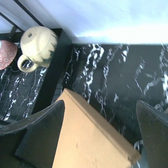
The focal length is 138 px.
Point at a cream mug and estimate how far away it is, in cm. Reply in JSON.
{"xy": [37, 45], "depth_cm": 33.1}
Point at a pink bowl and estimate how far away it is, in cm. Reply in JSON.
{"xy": [0, 54], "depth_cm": 45.6}
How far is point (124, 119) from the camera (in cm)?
27.5
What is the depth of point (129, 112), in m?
0.275
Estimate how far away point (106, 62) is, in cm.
33.5
